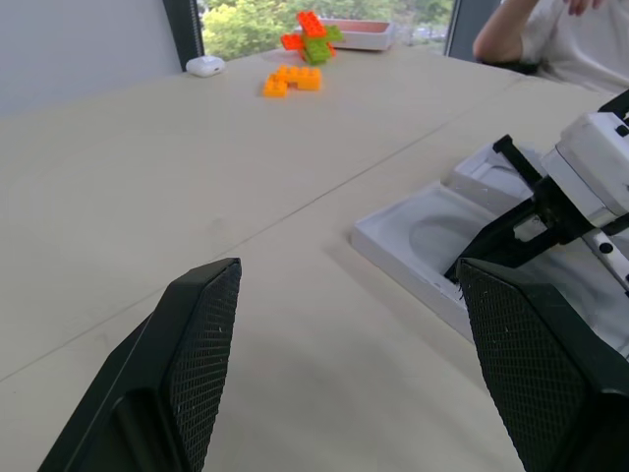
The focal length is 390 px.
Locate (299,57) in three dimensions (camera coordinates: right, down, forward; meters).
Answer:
(-0.030, -0.295, 0.623)

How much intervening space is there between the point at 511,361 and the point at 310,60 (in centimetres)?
61.0

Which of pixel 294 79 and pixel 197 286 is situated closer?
pixel 197 286

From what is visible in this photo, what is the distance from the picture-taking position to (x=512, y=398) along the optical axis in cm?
7.6

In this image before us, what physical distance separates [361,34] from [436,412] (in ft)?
2.100

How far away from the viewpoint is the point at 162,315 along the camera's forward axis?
69mm

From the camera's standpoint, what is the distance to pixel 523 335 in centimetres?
7.2

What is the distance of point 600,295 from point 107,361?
26.6 centimetres

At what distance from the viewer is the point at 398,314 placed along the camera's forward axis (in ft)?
0.767

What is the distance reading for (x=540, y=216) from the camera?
22.9 centimetres

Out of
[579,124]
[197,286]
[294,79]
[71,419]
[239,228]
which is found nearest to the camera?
[71,419]

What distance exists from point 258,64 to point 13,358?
1.715ft

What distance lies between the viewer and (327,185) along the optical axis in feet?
1.112

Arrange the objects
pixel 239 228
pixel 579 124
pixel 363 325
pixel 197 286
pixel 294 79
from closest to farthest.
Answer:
pixel 197 286 < pixel 579 124 < pixel 363 325 < pixel 239 228 < pixel 294 79

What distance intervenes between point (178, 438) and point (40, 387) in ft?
0.598

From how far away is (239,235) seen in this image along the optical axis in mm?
286

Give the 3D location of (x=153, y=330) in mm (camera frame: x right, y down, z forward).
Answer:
(-28, 16, 66)

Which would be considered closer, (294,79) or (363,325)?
(363,325)

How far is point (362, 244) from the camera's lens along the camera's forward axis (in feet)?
0.898

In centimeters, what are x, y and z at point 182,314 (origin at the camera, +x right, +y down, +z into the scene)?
(-2.4, 1.3, 6.9)

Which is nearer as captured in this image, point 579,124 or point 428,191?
point 579,124

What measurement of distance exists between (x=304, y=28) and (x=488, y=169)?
0.392 metres

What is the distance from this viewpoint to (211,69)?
0.543 metres
